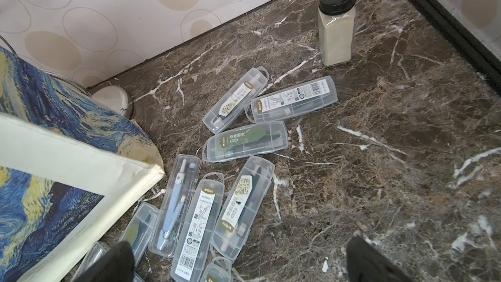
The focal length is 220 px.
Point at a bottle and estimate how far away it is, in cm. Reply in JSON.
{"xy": [336, 9], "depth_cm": 27.2}
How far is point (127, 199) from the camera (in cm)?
35.6
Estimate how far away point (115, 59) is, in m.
0.556
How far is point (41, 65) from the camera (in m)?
0.534
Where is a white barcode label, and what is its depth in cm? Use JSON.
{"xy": [314, 89], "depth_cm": 32.5}
